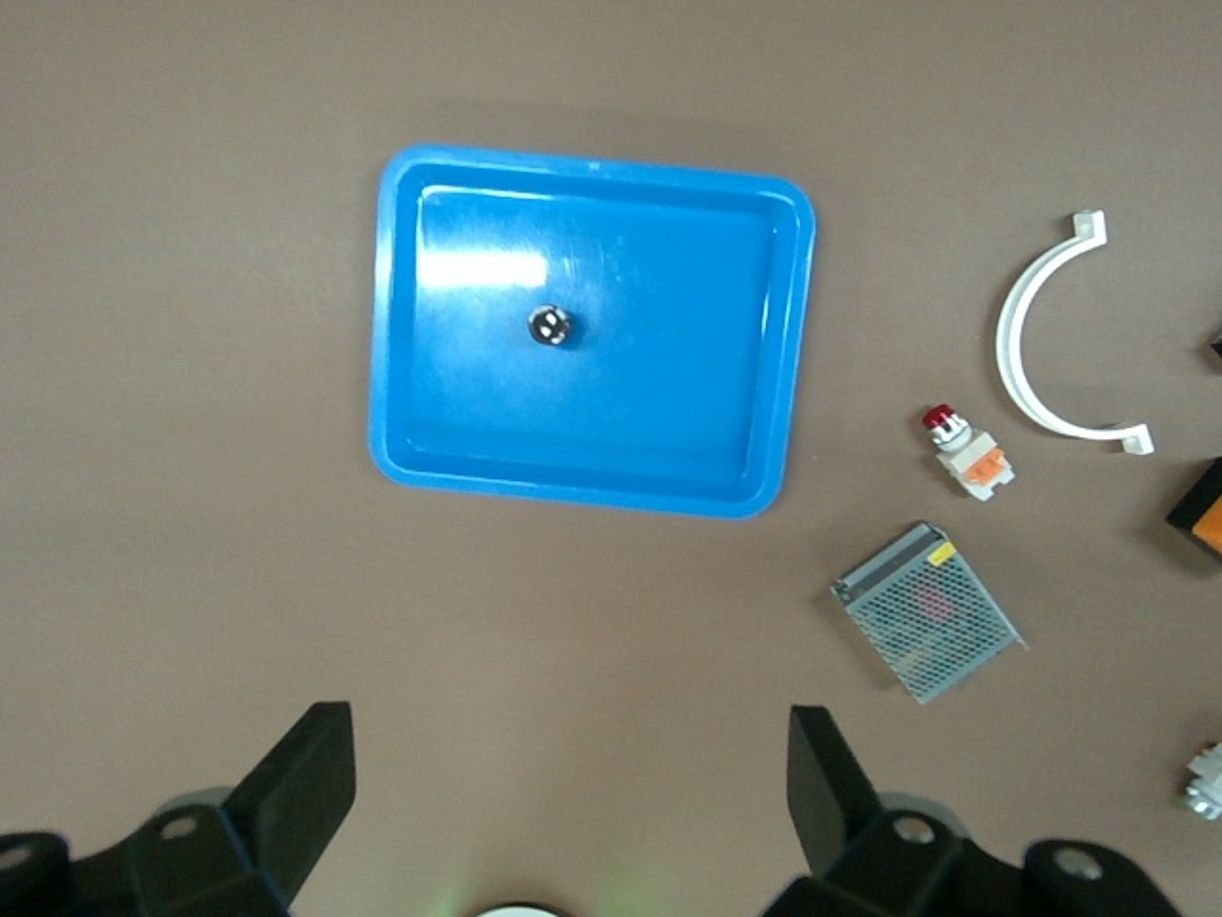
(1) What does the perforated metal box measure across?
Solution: It measures about 98 mm.
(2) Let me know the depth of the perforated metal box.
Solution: 600 mm.
